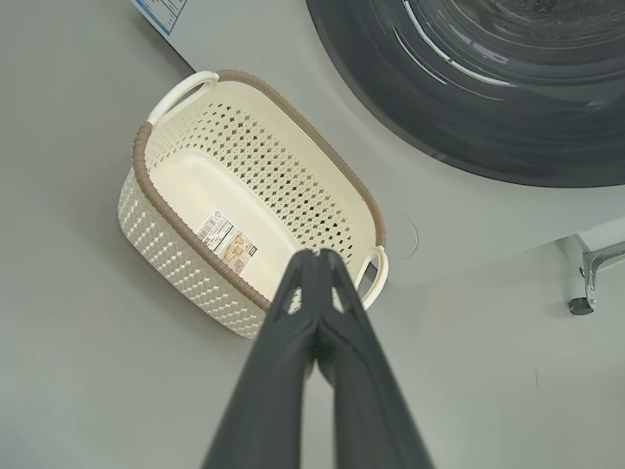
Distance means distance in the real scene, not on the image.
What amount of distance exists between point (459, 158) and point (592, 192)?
0.15 metres

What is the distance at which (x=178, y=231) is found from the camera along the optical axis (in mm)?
372

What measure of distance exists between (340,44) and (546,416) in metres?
0.88

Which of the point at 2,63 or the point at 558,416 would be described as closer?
the point at 2,63

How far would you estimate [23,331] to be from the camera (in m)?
0.40

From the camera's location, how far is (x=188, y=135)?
1.736ft

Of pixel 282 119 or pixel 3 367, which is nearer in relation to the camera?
pixel 3 367

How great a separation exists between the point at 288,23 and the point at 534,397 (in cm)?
87.6

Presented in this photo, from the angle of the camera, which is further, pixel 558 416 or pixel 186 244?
pixel 558 416

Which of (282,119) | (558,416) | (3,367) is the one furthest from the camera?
(558,416)

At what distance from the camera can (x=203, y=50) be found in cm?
55.8

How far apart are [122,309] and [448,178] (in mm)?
401

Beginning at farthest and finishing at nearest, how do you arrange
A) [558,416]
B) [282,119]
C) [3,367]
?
[558,416]
[282,119]
[3,367]

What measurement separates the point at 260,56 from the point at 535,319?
0.89m

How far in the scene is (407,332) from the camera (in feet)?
2.35

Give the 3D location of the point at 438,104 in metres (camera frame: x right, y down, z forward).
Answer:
(0.129, -0.133, 0.422)

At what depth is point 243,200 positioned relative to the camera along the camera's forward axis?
23.26 inches

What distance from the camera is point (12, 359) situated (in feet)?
1.26

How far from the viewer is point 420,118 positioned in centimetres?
43.4

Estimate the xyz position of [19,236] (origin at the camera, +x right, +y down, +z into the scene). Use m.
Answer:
(-0.291, 0.002, 0.418)

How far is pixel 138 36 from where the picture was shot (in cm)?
58.8

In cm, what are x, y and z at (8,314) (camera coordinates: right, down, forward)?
(-28.0, 7.4, 39.1)

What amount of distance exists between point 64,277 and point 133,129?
206 millimetres
